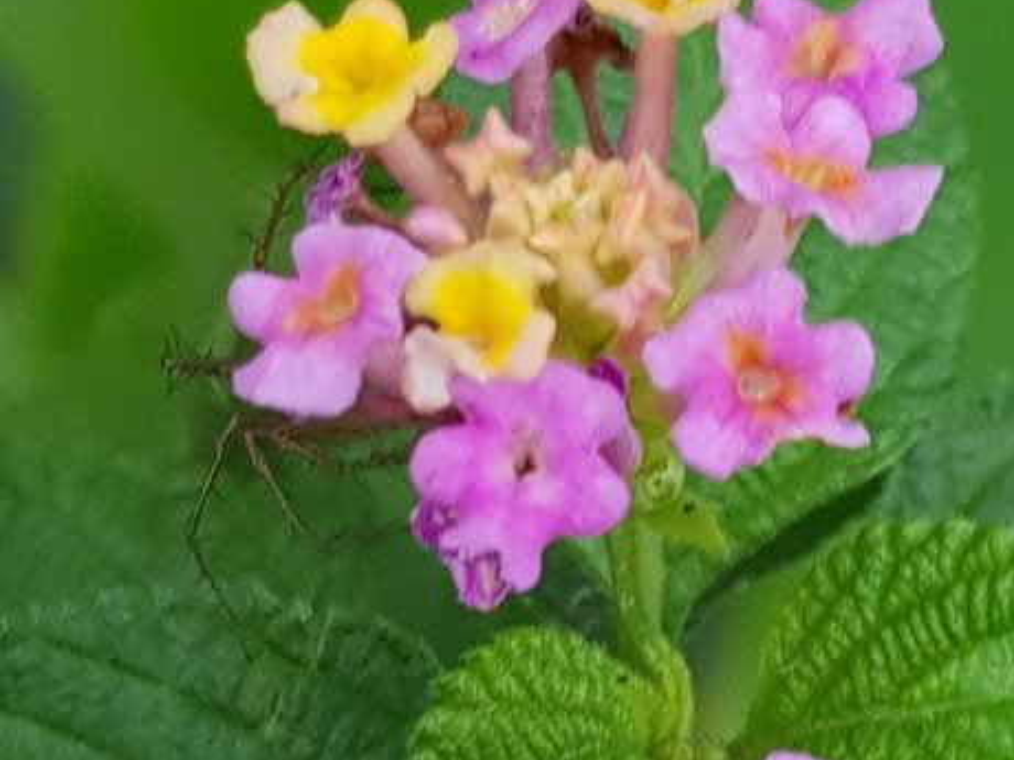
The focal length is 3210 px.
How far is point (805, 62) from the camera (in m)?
0.118
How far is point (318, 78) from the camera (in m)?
0.115
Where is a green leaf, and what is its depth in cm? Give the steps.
Pixel: (900, 338)
Edge pixels: (684, 615), (944, 73)
Size in pixels = sqrt((944 - 684)^2 + (615 - 73)^2) = 601 px
Real size: about 2.5 cm
Distance = focal length * real size / size in pixels = 3210 * 2.5 / 601 = 13.4 cm
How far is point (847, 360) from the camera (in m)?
0.111
